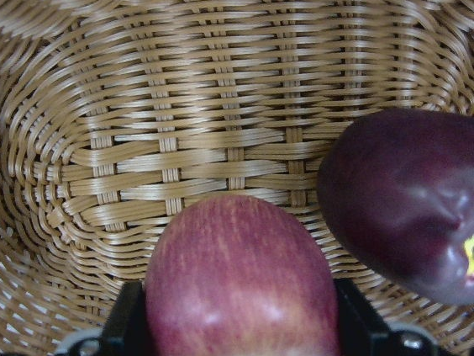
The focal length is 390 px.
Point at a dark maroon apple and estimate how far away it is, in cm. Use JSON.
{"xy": [239, 284], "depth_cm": 11.3}
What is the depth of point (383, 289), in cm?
23.5
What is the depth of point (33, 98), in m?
0.188
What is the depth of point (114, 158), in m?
0.198
